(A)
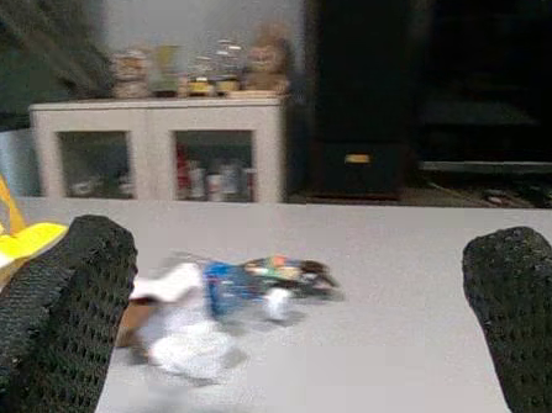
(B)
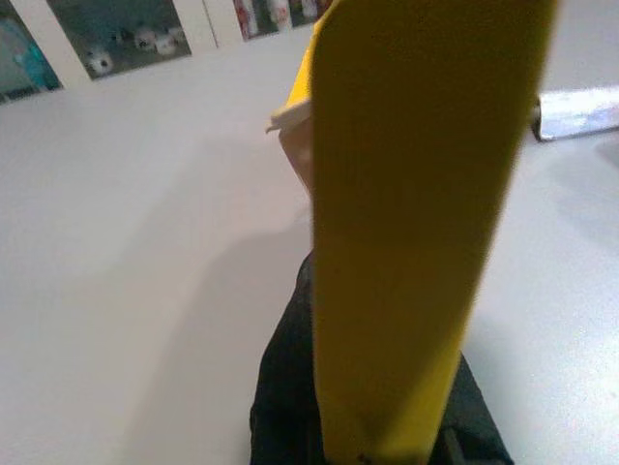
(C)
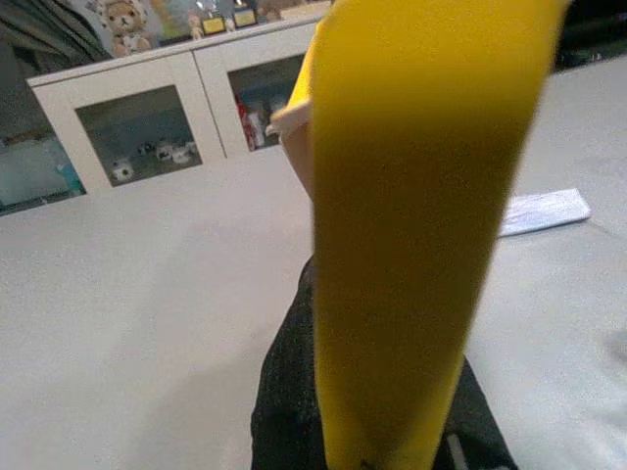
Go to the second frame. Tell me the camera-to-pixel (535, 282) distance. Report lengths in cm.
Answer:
16.8
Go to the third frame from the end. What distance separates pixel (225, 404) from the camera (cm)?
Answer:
36.8
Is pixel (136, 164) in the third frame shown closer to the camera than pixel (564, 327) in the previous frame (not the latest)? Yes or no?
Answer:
No
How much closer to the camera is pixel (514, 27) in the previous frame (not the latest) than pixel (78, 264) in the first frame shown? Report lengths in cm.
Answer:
2.9
